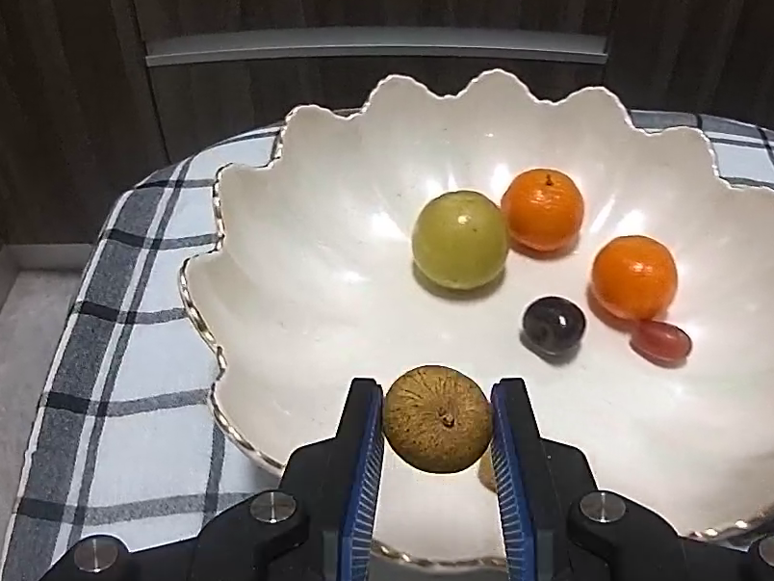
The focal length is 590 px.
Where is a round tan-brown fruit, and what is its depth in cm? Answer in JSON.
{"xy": [439, 420], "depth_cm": 11.1}
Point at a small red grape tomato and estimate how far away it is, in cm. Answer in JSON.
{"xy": [664, 342], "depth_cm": 26.5}
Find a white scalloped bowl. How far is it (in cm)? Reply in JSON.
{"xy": [287, 283], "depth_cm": 26.9}
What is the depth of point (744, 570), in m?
0.06
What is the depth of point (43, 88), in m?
0.67
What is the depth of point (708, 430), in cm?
23.4
